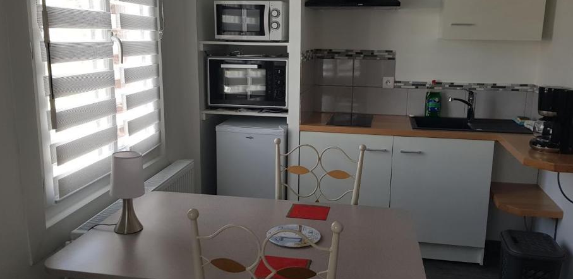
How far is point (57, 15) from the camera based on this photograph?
1973 millimetres

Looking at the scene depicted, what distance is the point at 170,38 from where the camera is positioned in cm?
306

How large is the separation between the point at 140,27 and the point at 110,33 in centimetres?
33

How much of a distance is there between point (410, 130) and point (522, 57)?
109cm

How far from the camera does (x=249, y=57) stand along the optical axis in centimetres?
326

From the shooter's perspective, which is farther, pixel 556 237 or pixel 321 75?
pixel 321 75

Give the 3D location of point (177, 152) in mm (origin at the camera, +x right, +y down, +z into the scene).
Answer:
(-714, 87, 3255)

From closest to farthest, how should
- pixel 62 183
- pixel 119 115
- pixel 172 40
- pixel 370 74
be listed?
pixel 62 183 < pixel 119 115 < pixel 172 40 < pixel 370 74

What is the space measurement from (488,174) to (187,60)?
2.09 meters

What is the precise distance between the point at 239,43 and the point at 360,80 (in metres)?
1.03

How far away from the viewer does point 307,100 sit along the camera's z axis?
3.52m

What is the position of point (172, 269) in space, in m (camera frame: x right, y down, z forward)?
(-0.38, 0.43, 1.65)

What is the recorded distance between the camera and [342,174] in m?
2.48

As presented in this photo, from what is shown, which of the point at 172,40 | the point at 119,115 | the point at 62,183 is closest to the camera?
the point at 62,183

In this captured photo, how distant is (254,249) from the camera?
1.79m

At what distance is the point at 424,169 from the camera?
10.5 feet

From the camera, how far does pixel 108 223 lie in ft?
6.73

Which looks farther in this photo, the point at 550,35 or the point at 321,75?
the point at 321,75

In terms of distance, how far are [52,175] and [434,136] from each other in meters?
2.20

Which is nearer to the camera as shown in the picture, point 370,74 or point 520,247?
point 520,247

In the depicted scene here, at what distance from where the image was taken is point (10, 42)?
1.77 meters

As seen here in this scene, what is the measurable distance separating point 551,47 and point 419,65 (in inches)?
34.8

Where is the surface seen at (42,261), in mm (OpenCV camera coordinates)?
(-970, 485, 1987)
